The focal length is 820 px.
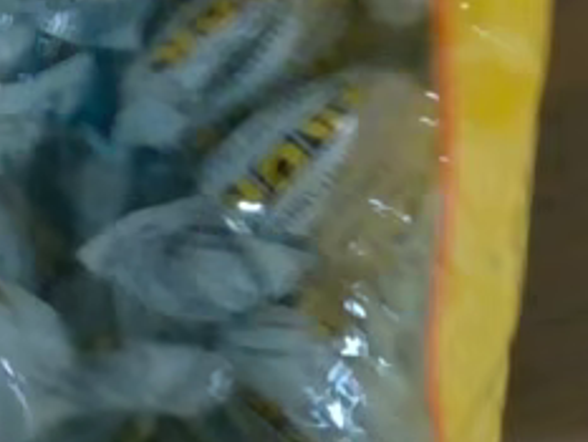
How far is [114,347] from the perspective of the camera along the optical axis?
78 mm

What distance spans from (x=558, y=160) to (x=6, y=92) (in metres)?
0.067

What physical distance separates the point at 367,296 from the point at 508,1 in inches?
1.21

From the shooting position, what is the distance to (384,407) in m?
0.079

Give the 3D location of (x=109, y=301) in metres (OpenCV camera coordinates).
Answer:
(-0.018, 0.008, 0.078)

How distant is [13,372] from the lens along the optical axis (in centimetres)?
7.8

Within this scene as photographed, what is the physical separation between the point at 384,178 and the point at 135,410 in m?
0.033

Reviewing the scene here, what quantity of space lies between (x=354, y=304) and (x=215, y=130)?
0.021 metres

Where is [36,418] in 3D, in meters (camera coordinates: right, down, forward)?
(-0.026, 0.020, 0.078)

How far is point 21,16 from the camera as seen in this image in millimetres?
78

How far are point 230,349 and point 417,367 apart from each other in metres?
0.018

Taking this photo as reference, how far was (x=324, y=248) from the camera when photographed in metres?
0.078

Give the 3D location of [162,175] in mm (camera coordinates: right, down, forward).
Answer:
(-13, -4, 78)

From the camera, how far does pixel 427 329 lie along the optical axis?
3.15 inches

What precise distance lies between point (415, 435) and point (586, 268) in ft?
0.137

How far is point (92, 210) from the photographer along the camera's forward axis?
0.257ft

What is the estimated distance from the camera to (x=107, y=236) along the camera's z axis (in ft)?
0.256

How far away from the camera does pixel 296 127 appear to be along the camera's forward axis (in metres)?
0.078
